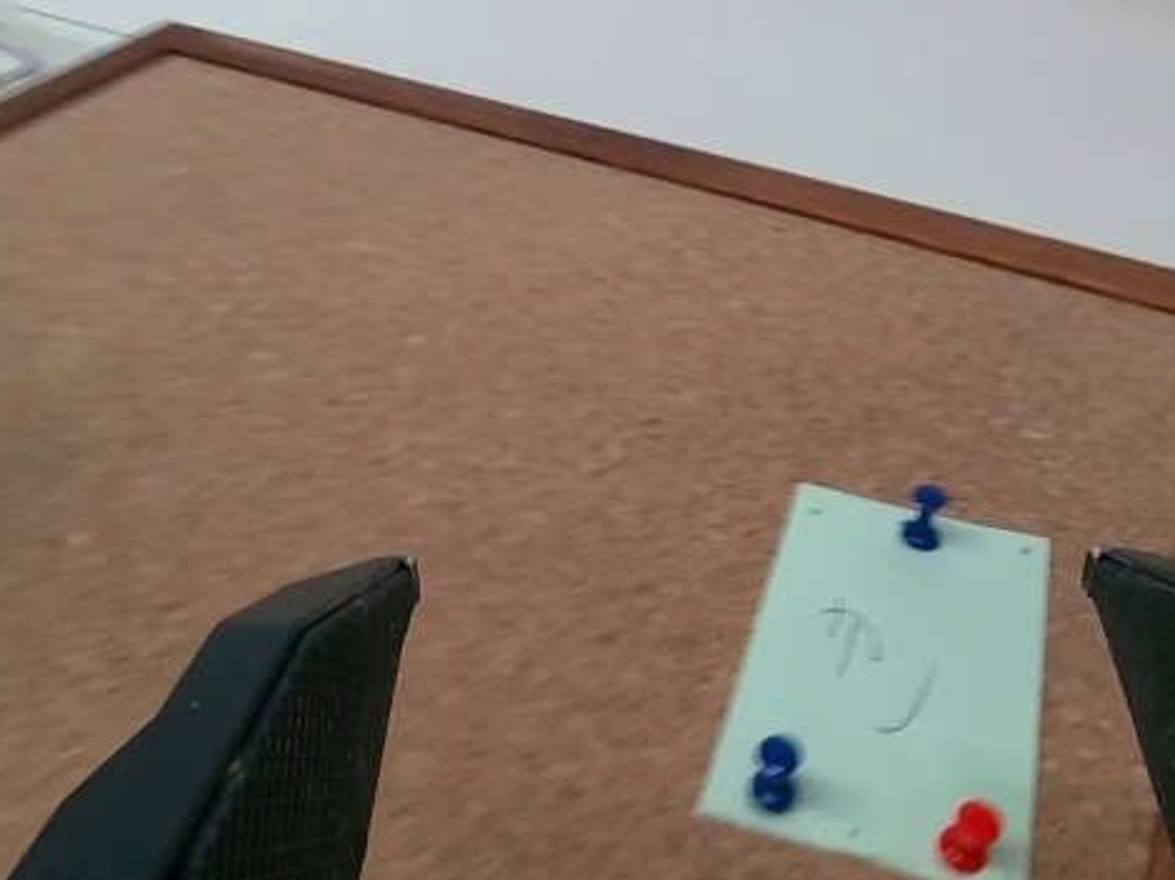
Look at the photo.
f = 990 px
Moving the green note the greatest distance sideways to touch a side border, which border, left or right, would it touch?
Left
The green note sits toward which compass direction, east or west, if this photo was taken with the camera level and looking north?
East
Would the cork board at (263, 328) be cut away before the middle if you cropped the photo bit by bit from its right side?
No
